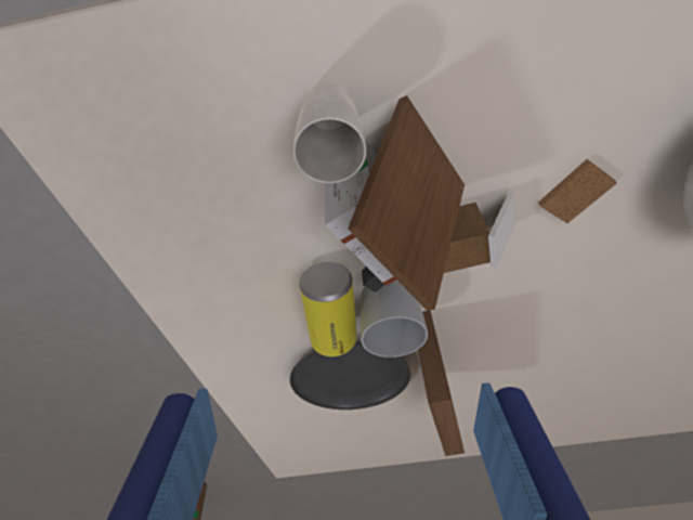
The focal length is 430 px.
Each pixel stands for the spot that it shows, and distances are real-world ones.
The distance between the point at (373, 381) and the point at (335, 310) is 283 mm.
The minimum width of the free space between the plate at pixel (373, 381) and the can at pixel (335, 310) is 37 mm.
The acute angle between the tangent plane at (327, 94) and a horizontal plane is 84 degrees.
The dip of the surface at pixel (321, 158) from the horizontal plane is 86 degrees.
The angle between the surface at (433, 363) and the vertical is 0 degrees.
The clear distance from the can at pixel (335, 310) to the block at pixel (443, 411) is 81 mm.
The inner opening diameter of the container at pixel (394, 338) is 81 mm.
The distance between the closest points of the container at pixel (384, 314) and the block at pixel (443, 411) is 15 mm.
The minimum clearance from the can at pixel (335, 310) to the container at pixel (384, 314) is 7 mm.
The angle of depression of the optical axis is 47 degrees.
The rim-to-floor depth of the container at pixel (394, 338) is 69 mm.
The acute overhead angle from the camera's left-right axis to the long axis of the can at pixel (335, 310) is 86 degrees.
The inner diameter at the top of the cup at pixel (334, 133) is 56 mm.
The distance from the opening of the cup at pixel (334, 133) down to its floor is 82 mm.
